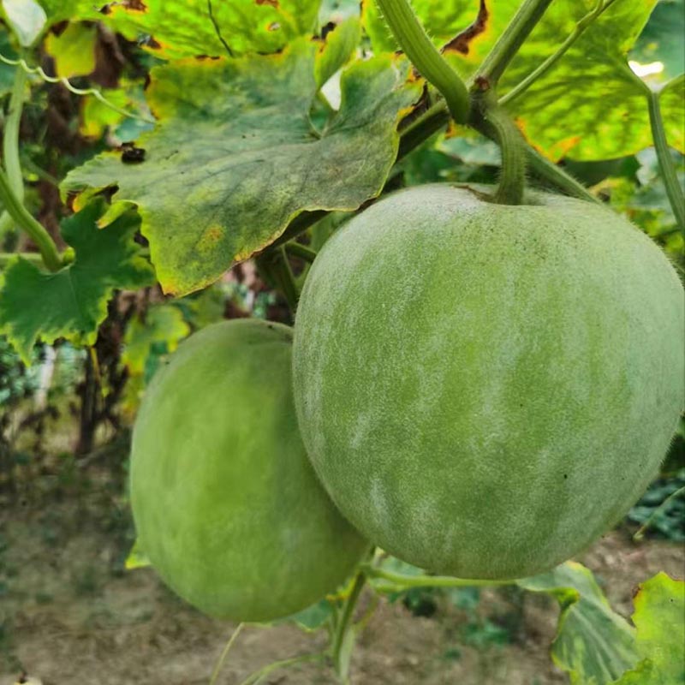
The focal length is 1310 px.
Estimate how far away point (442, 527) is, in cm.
63.1
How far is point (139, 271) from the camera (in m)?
0.855
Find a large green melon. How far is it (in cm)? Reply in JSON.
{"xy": [234, 481], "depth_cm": 78.9}
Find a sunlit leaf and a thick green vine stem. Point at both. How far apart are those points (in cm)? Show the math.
Sunlit leaf: pixel (249, 157), depth ~ 72.9 cm
Thick green vine stem: pixel (506, 145), depth ~ 66.5 cm
Offset across the image ~ 13.5 cm
Depth offset = 72.9 - 66.5 = 6.4 cm
Straight-line distance = sqrt(offset across the image**2 + depth offset**2) = sqrt(13.5**2 + 6.4**2) = 14.9 cm
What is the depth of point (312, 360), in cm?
65.5
